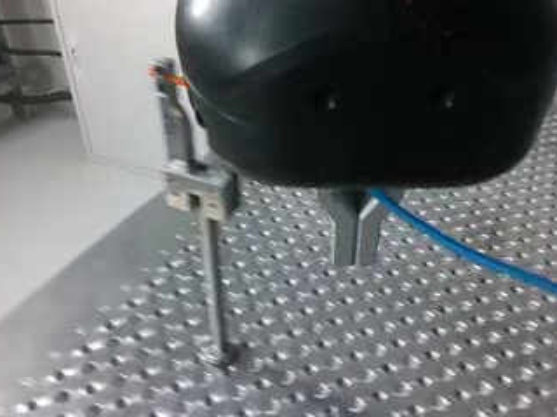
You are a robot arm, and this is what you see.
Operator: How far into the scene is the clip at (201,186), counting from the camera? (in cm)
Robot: About 23.1 centimeters
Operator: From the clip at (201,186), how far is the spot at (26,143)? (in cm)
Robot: About 189.5 centimeters
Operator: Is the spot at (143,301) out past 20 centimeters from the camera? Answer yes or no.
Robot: Yes
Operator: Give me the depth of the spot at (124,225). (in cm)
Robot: About 40.7 centimeters
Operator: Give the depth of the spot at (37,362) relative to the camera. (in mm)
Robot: About 303 millimeters
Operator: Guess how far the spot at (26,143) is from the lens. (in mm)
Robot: About 1917 millimeters
